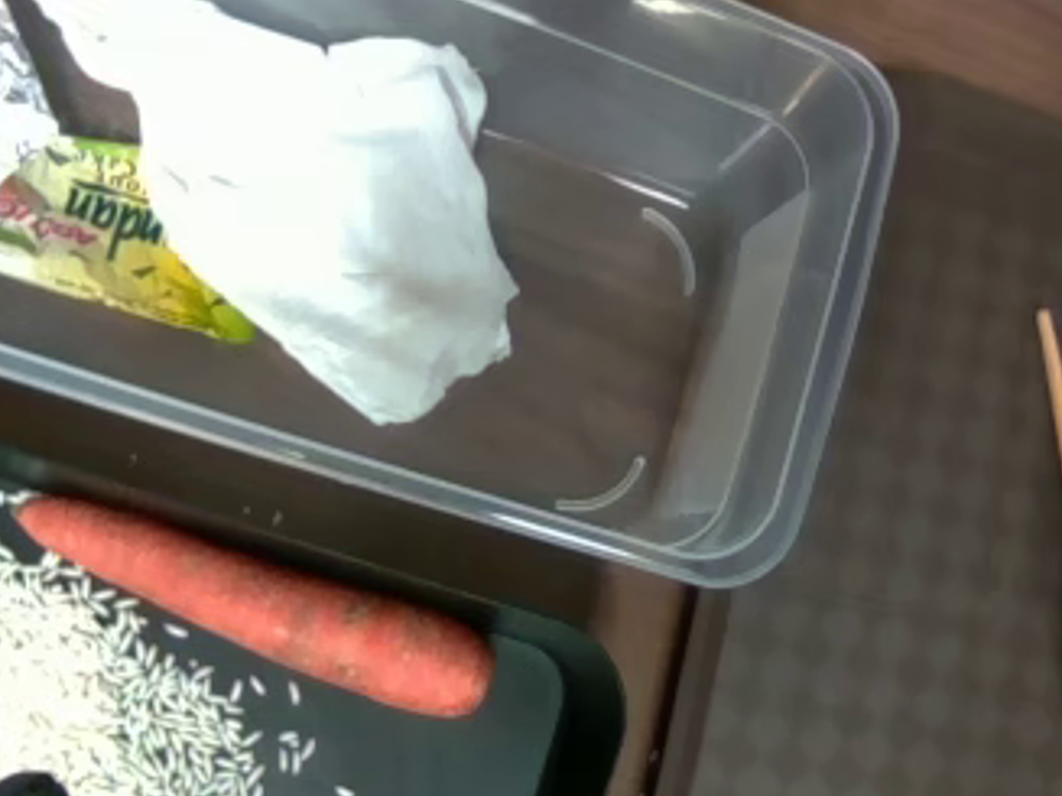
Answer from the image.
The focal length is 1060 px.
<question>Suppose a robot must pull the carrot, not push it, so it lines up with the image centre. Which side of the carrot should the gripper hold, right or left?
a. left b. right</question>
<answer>b.</answer>
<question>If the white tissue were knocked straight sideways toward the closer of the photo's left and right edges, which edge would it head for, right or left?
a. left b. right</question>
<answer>a.</answer>
